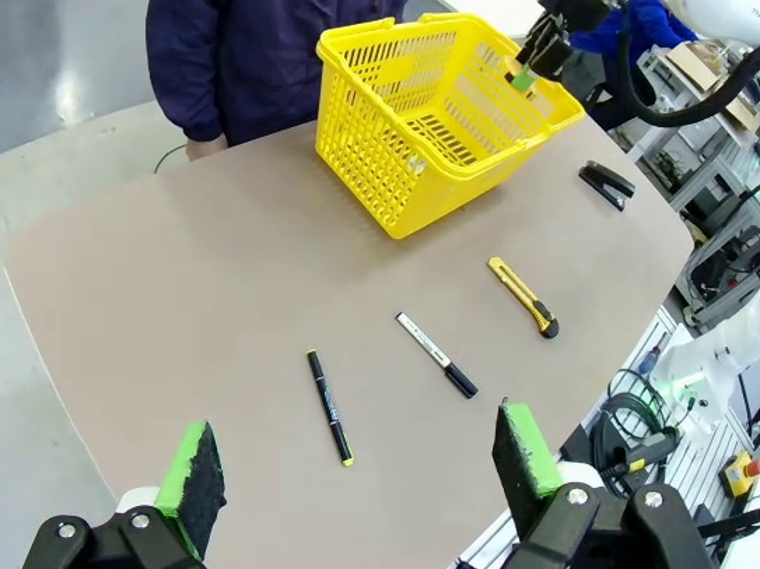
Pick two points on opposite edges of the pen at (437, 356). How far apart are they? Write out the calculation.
Real size ~ 13.8 cm
Opposite edges: (399, 313), (473, 395)
Apparent size = sqrt((473 - 399)**2 + (395 - 313)**2) = 110 px
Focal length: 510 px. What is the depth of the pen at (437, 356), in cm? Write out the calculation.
Depth = focal length * real size / apparent size = 510 * 13.8 / 110 = 64.0 cm
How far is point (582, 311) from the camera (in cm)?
71.9
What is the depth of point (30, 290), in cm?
51.4
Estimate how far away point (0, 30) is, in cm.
194.8
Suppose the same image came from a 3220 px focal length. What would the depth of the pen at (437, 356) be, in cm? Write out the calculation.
Depth = focal length * real size / apparent size = 3220 * 13.8 / 110 = 404.0 cm
